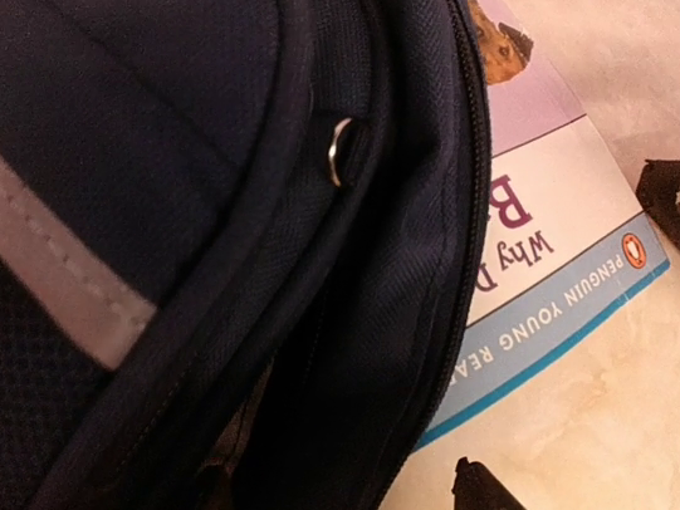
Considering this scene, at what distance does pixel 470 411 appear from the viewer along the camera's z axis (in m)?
0.119

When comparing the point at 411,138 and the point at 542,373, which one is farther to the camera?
the point at 542,373

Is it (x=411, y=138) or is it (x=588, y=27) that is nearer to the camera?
(x=411, y=138)

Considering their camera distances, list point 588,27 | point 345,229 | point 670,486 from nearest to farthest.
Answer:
point 345,229
point 670,486
point 588,27

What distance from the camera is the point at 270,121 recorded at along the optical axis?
6.4 centimetres

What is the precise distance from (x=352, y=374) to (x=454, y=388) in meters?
0.046

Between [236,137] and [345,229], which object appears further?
[345,229]

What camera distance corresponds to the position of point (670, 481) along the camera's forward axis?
0.391 feet

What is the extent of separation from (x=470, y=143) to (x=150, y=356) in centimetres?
7.2

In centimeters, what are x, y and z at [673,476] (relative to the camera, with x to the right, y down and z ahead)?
(12.7, 8.3, 12.0)

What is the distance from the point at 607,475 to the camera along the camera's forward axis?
0.388 ft

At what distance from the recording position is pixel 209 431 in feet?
0.245

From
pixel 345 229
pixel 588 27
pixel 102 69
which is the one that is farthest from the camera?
pixel 588 27

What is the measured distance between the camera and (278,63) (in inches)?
2.57

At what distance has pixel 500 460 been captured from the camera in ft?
0.384

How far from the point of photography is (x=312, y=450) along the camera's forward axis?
0.287 feet

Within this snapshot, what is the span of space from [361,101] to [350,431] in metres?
0.066

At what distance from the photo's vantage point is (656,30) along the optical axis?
16.9 centimetres

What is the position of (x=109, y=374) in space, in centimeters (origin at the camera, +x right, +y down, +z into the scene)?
(-3.2, 1.7, 5.5)

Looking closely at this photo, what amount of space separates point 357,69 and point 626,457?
0.148 metres

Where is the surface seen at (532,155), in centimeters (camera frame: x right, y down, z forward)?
(6.6, -3.4, 14.0)

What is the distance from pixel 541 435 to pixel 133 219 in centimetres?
12.5

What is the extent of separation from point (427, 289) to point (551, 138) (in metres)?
0.096
